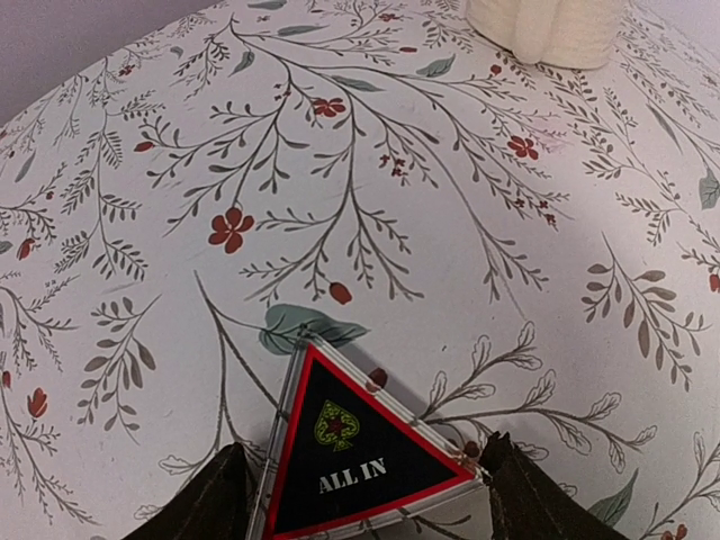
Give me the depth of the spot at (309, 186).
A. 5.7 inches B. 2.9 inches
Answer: A. 5.7 inches
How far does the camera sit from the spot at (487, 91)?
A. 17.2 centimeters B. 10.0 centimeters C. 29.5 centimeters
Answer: A. 17.2 centimeters
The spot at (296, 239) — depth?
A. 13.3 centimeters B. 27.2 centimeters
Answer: A. 13.3 centimeters
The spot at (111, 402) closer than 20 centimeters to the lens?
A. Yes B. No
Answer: A. Yes
